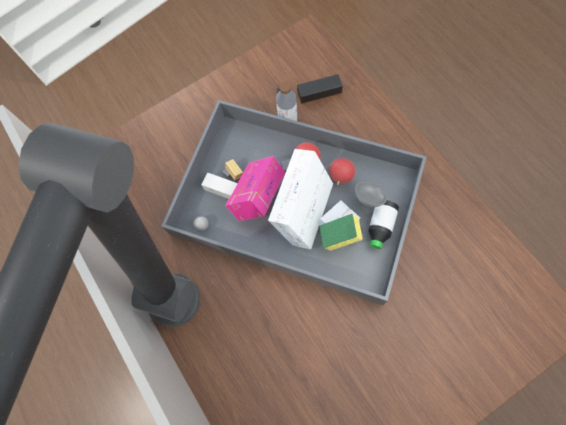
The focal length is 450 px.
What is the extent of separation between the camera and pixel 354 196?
4.117 ft

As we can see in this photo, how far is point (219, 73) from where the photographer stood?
4.667 feet

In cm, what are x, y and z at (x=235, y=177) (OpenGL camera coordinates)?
(-13.0, 9.7, -126.0)

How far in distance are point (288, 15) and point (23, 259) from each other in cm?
212.4

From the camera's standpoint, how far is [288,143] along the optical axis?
52.05 inches

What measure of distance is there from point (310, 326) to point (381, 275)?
225 mm

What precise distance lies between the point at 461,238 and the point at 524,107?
1249 millimetres

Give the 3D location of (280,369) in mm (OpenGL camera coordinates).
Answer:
(-6, -385, -1117)

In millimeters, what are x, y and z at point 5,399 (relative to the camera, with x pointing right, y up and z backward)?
(-354, -239, -580)

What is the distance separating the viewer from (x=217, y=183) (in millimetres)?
1251

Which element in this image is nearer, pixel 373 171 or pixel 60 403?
pixel 373 171

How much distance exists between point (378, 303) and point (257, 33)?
1698 millimetres

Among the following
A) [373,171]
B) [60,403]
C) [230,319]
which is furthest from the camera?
[60,403]

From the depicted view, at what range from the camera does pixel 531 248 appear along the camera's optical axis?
1.888m

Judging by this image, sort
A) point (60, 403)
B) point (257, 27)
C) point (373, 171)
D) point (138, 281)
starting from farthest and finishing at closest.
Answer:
point (257, 27) → point (60, 403) → point (373, 171) → point (138, 281)

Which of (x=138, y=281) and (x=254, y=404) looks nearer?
(x=138, y=281)

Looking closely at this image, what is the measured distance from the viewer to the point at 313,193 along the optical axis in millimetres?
1144

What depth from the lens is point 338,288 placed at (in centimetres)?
114.8

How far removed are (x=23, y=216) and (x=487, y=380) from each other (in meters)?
1.978

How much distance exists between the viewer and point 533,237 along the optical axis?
1903 mm

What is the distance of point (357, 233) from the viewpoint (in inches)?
43.11

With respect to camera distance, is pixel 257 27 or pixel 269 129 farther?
pixel 257 27

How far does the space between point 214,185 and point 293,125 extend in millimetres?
278
